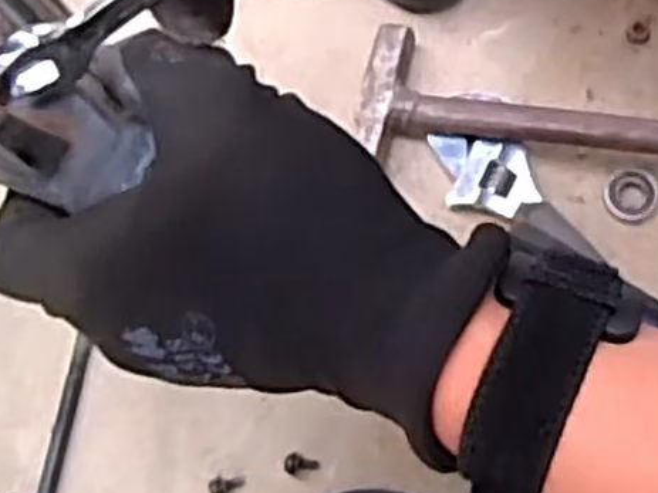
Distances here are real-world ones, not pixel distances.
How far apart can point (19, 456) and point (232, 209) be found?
46.8 cm

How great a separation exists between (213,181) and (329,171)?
29 millimetres

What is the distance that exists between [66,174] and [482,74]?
1.425 ft

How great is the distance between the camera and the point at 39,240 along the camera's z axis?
28.7cm

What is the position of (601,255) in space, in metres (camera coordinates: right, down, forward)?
(0.180, 0.006, 0.655)

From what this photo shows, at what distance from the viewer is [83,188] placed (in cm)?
29.8

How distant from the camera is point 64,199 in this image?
0.975 feet

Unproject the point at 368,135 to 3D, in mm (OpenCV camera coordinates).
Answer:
(27, -72, 653)

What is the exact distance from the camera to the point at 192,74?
0.28 m

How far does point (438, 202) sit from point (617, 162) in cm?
12.2

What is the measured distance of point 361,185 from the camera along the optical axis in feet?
0.86

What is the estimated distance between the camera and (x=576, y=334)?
229 millimetres

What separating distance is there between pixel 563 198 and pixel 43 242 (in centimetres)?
43.7

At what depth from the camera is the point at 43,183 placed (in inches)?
11.72

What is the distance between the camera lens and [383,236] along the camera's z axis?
0.25 meters

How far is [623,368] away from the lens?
0.22 meters

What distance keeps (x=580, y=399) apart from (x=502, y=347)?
2.1 centimetres

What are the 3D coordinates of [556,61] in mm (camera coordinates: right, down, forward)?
(156, -127, 676)
